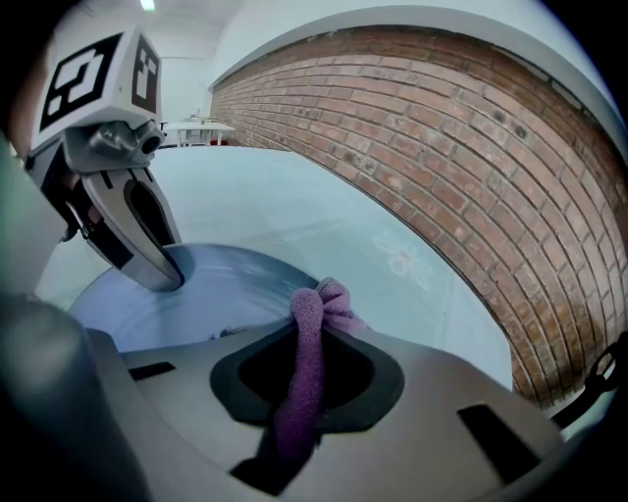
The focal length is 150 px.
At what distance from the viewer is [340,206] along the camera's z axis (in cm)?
34.7

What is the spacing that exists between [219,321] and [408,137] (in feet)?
2.013

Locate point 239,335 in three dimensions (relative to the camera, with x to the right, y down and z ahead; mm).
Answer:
(-42, 52, 75)

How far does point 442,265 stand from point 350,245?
0.973ft

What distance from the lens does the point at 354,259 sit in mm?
222

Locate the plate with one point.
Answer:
(167, 303)

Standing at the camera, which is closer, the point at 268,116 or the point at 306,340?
the point at 306,340

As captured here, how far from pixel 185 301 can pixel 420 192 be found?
1.865 feet

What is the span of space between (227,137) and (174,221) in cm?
218.2

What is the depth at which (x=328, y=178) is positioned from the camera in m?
0.491

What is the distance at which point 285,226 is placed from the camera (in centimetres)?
22.7

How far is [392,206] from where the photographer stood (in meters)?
0.463

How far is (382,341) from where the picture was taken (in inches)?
2.74

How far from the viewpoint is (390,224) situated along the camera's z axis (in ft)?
1.228

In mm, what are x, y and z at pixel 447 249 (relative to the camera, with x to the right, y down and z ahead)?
(415, 4, 356)

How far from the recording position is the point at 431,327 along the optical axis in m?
0.166

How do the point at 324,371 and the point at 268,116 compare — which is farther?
the point at 268,116

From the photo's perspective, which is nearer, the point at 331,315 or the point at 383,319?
the point at 331,315

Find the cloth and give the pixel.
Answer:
[296,385]
